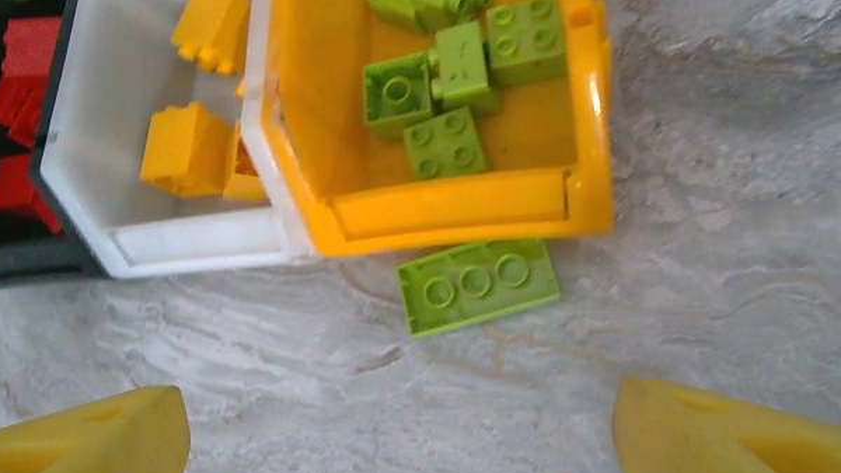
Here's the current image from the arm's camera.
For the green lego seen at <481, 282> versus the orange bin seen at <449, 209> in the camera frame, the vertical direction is down.
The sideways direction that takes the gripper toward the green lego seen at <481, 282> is right.
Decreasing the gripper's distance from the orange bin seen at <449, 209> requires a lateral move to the right.
